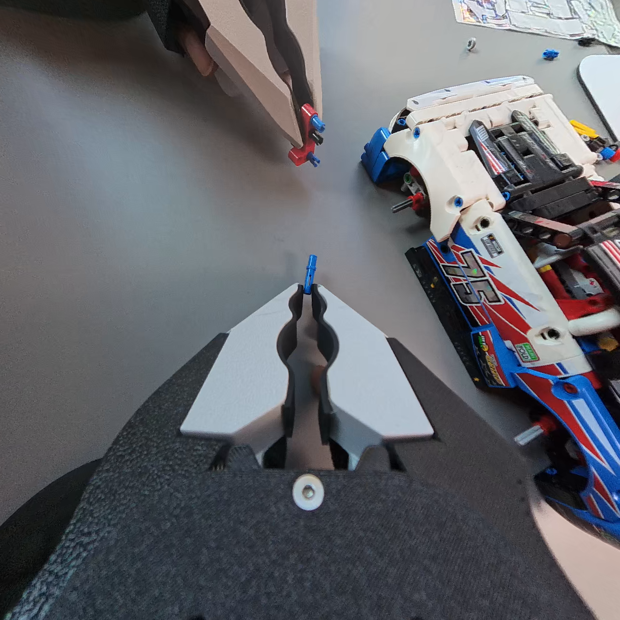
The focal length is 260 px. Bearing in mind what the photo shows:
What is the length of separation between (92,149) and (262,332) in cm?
18.1

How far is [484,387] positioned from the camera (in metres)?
0.15

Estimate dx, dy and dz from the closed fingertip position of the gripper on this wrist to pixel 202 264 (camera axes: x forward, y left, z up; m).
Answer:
(0.006, 0.065, 0.013)

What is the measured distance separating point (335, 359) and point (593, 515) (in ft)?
0.51

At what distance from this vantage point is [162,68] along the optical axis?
0.627 feet

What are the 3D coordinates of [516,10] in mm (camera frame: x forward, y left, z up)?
(267, -213, 307)

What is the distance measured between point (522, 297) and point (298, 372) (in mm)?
123

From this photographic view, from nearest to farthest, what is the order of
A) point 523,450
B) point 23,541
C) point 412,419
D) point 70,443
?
1. point 412,419
2. point 23,541
3. point 70,443
4. point 523,450

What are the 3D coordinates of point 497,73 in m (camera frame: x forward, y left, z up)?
(0.239, -0.172, 0.218)

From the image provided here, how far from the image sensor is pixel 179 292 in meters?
0.15

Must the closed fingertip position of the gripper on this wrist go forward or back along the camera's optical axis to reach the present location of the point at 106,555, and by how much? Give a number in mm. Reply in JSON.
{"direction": "back", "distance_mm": 111}

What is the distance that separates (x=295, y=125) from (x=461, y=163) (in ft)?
0.31

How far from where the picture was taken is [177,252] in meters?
0.16

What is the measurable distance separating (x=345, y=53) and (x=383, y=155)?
0.425 feet

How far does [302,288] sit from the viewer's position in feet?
0.43

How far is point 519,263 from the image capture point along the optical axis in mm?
131

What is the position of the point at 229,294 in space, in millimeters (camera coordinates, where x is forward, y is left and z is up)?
(156, 48, 9)

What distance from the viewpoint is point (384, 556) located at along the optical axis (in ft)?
0.14

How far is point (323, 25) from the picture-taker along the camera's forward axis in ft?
0.74

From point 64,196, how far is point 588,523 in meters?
0.34

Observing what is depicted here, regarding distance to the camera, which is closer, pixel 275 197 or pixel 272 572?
pixel 272 572

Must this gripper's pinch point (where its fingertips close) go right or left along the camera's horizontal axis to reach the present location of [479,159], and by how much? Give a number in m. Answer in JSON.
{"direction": "right", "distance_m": 0.094}

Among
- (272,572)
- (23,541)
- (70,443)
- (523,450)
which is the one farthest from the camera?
(523,450)

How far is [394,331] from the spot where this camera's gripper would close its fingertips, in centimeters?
6.1

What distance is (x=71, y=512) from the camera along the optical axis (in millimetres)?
107

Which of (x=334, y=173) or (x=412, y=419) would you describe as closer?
(x=412, y=419)

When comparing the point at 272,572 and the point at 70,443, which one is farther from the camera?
the point at 70,443
